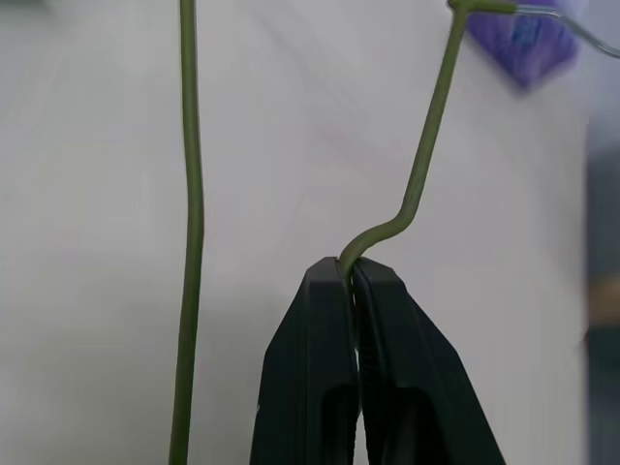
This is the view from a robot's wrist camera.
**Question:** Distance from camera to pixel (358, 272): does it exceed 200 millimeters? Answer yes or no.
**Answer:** no

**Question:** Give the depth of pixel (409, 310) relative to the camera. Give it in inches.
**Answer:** roughly 2.8 inches

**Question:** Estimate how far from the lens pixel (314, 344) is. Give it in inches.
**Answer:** roughly 2.5 inches

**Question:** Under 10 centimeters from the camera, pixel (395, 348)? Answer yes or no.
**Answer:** yes

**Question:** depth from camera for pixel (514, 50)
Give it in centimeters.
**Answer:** roughly 42.9 centimeters

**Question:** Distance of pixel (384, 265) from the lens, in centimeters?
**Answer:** roughly 8.8 centimeters

